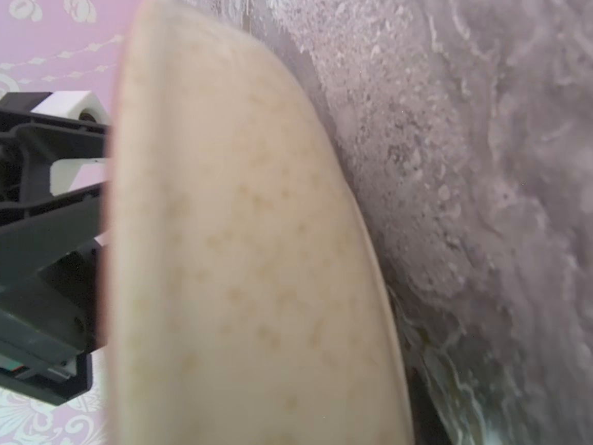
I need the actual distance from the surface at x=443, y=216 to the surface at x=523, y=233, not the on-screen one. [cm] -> roughly 2.3 cm
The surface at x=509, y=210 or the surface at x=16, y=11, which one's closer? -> the surface at x=509, y=210
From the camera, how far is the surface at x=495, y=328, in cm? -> roughly 8.1 cm
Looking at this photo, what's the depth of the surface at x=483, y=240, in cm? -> roughly 7.8 cm
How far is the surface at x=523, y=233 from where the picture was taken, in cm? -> roughly 6.8 cm
